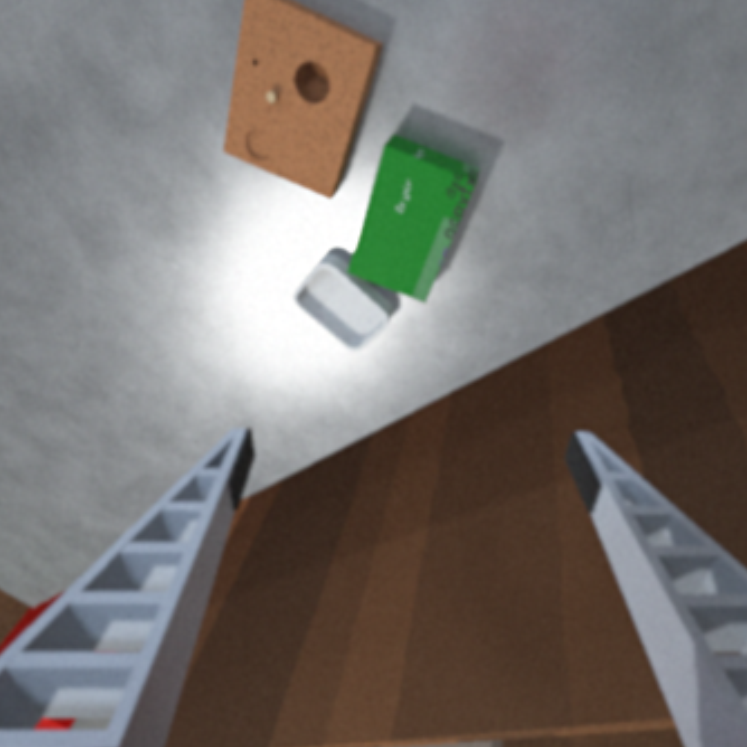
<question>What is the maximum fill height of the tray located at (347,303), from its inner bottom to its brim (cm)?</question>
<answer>1.5 centimetres.</answer>
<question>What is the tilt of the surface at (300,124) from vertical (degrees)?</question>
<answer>90 degrees.</answer>
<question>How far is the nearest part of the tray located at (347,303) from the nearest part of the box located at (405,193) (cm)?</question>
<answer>1.3 centimetres.</answer>
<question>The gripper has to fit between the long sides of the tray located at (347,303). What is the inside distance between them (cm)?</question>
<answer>5.2 centimetres.</answer>
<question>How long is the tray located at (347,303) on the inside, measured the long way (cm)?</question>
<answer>7.8 centimetres.</answer>
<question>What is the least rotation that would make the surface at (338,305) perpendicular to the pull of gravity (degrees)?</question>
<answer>0 degrees.</answer>
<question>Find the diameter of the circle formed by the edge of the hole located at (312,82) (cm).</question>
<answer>2.7 centimetres.</answer>
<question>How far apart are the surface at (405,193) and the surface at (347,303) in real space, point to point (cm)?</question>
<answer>13.5 centimetres.</answer>
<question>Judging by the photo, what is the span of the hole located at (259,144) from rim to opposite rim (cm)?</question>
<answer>2.2 centimetres.</answer>
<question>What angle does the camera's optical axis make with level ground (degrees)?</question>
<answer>51 degrees.</answer>
